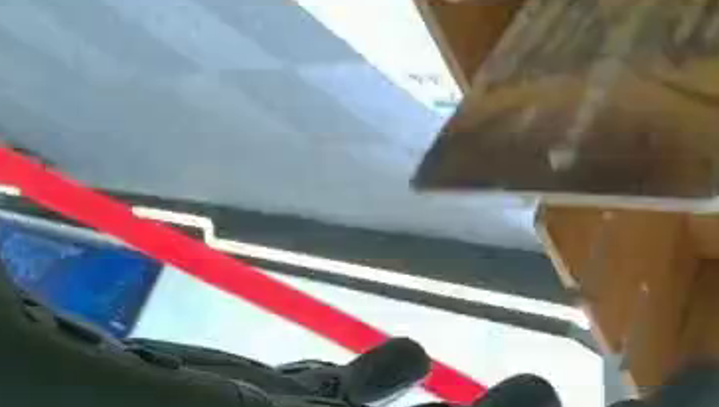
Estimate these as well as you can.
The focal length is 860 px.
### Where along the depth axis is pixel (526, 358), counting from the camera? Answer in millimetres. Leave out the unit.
3118

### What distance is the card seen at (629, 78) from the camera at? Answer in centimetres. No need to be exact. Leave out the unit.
11

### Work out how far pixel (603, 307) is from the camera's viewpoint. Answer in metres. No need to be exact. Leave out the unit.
0.20

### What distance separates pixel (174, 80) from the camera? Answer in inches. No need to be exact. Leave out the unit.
125

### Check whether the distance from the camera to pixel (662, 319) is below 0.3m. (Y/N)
Y

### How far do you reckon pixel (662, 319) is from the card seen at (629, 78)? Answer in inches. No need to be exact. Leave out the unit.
5

